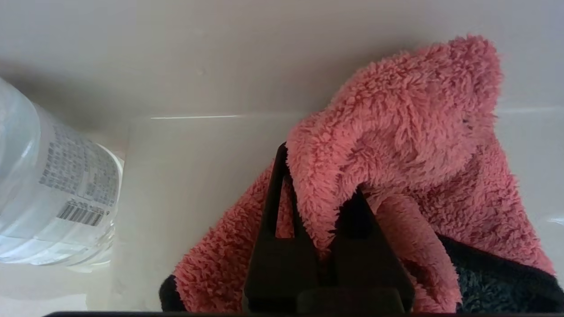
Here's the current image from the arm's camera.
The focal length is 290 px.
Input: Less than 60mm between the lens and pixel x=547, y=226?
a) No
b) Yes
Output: a) No
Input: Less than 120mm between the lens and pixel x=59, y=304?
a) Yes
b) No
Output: b) No
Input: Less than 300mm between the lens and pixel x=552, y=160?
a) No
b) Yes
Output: b) Yes
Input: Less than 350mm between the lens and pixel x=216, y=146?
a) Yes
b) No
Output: a) Yes
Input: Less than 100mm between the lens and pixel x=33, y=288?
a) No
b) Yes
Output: a) No
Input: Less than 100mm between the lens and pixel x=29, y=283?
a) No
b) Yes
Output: a) No
